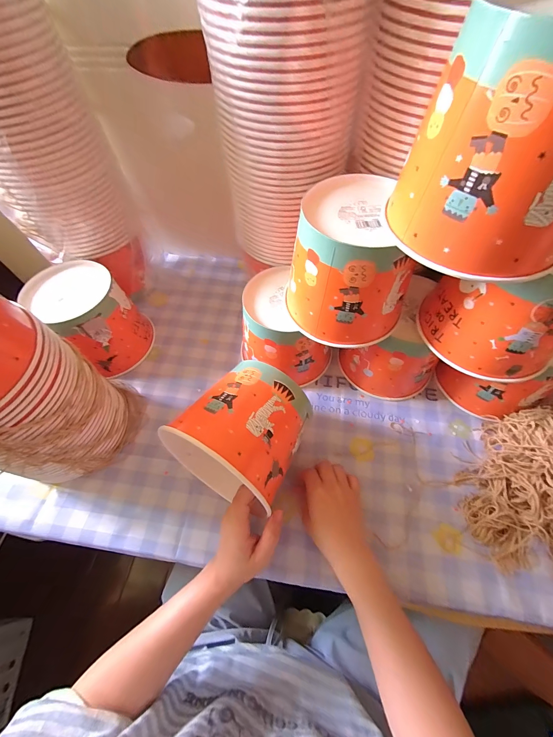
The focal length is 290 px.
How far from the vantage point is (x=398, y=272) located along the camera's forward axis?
0.297m

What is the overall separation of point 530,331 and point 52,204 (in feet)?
1.984

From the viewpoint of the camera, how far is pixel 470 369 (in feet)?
1.139

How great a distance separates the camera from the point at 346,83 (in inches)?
11.39

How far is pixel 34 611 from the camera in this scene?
946 mm

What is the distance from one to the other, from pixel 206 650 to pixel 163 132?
2.850 feet

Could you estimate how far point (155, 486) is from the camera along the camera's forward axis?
16.46 inches

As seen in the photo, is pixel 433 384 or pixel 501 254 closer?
pixel 501 254

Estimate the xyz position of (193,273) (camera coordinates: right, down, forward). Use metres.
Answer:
(-0.186, -0.214, 0.654)

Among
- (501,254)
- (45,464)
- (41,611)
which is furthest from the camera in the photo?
(41,611)

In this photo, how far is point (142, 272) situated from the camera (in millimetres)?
573

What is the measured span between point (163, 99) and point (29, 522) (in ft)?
2.359

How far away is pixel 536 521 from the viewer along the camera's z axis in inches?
14.29

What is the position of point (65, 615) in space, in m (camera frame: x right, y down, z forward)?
(-0.702, 0.823, 0.970)

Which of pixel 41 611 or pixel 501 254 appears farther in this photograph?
pixel 41 611

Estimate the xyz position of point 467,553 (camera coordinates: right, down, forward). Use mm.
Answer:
(246, 238, 374)

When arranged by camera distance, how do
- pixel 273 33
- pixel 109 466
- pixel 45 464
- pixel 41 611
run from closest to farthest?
pixel 273 33, pixel 45 464, pixel 109 466, pixel 41 611

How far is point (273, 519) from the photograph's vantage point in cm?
32.5

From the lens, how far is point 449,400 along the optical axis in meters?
0.481

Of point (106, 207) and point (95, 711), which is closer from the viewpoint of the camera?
point (95, 711)

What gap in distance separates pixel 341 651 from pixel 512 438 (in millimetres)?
411

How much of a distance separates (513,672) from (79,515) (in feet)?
2.865

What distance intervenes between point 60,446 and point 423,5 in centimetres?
56.2
